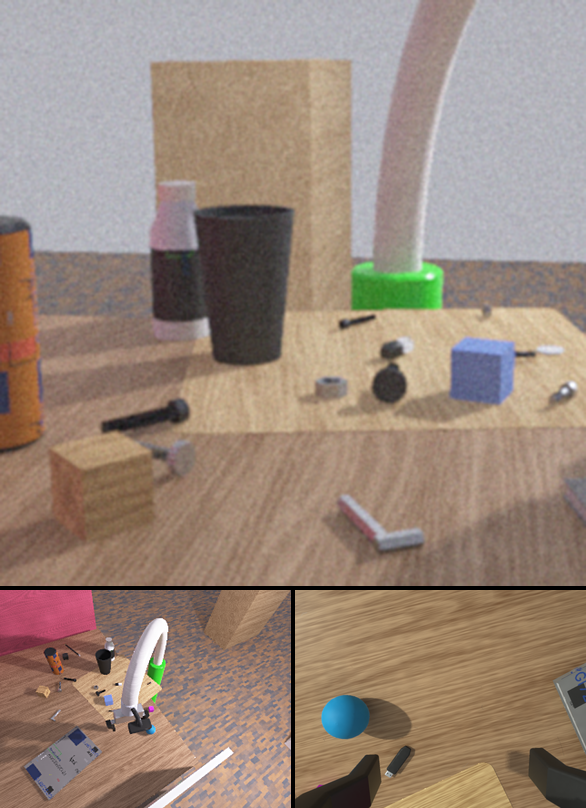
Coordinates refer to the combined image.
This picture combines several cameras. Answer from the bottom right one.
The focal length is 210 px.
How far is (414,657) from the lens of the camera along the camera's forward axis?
217mm

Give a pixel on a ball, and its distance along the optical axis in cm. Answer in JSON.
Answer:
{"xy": [345, 716], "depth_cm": 18.6}

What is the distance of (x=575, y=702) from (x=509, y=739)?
79mm

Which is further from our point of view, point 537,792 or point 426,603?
point 537,792

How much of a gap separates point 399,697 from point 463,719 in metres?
0.07

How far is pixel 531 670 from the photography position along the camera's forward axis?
8.78 inches

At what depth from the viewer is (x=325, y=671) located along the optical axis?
0.22 meters

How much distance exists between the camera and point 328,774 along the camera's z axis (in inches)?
9.50

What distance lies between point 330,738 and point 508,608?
0.763ft

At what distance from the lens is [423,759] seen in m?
0.24

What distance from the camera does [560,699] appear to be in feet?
0.76

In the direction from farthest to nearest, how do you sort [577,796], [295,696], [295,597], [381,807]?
1. [381,807]
2. [295,696]
3. [295,597]
4. [577,796]

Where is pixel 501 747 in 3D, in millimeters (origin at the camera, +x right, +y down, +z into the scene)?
(70, 55, 241)

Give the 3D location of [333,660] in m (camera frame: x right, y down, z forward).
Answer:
(-0.109, -0.039, 0.215)

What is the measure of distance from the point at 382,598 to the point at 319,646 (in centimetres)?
7.9

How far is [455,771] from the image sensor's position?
0.804ft

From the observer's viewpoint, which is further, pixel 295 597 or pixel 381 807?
pixel 381 807

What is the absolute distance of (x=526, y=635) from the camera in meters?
0.21

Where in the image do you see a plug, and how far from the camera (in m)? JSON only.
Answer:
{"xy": [398, 761], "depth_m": 0.235}
